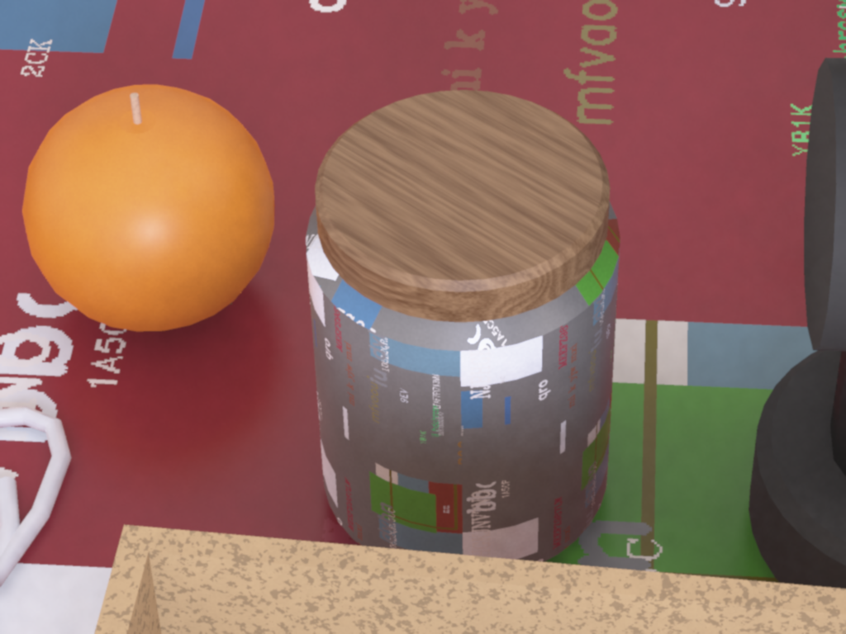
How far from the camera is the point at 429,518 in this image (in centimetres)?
67.2

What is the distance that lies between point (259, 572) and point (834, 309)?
0.155 metres

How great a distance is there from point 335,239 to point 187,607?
109mm

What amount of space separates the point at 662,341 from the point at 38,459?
19.5cm

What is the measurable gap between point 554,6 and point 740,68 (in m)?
0.073

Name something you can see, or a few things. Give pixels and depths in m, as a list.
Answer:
- jar (464, 326): 0.622 m

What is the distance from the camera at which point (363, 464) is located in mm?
670

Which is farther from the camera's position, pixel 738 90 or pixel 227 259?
pixel 738 90

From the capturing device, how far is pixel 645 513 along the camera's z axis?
71.3cm

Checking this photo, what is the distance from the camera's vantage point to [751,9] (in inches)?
34.39

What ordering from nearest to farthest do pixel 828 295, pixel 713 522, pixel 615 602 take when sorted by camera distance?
pixel 615 602, pixel 828 295, pixel 713 522

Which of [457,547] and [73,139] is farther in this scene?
[73,139]

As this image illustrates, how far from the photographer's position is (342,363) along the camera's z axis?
0.648 m

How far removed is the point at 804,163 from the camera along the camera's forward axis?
81.6 cm

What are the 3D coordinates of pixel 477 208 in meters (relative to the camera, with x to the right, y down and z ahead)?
(0.014, -0.028, 0.629)

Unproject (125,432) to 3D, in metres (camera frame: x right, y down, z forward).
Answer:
(-0.090, 0.035, 0.739)

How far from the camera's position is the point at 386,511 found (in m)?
0.678

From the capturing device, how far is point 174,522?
714 millimetres
